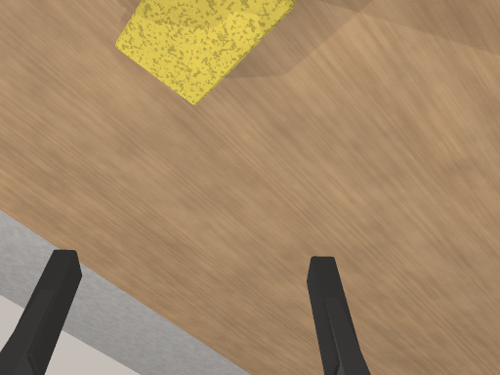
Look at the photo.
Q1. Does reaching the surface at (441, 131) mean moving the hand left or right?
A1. right

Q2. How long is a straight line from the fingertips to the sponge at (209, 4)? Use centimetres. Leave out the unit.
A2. 16.8

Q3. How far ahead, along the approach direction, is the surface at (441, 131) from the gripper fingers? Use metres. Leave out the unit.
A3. 0.172

